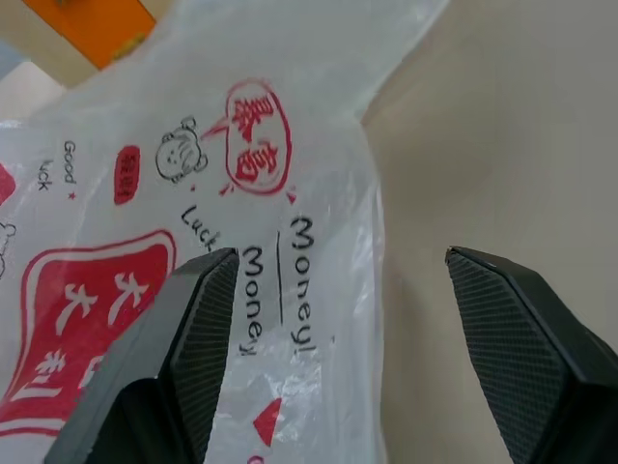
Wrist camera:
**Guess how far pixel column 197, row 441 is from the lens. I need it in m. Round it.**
Around 0.07 meters.

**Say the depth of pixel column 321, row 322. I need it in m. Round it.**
Around 0.13 meters.

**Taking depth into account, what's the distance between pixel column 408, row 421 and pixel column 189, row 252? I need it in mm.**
Roughly 101 millimeters.

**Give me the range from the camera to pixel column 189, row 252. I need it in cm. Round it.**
Its depth is about 15 centimeters.

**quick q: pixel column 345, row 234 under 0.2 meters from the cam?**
yes

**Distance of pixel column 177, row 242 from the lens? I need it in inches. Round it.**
I'd estimate 6 inches.

